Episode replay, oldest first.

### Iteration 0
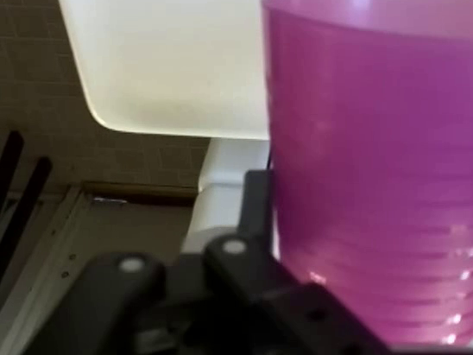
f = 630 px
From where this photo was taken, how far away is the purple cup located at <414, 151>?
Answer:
5.0 in.
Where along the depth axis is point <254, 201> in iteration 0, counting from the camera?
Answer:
5.7 in.

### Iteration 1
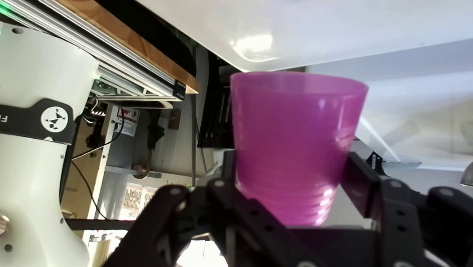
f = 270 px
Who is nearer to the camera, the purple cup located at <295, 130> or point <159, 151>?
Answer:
The purple cup located at <295, 130>.
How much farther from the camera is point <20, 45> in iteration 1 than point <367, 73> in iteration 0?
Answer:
9.5 in.

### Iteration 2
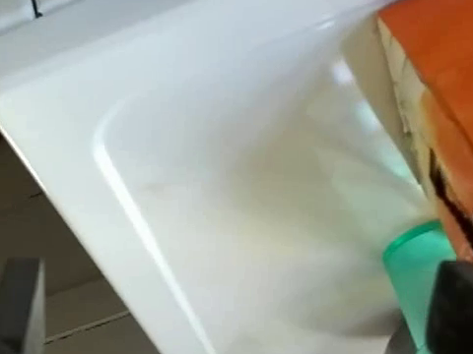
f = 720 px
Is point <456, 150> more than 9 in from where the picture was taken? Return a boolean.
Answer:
True
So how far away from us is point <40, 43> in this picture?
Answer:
12.7 in.
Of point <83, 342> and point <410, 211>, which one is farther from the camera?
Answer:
Point <83, 342>.
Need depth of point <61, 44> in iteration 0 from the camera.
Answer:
55.0 in.
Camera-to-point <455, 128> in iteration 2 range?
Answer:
12.6 in.
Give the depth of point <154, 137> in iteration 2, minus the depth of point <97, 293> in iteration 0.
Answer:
10.7 in.
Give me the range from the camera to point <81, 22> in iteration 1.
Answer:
15.4 in.
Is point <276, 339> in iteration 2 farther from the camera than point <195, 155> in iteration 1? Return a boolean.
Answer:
False
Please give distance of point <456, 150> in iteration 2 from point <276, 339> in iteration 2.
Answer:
13.6 in.
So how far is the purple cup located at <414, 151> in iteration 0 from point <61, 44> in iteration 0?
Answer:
53.9 in.
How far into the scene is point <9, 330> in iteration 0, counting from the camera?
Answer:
54.3 in.
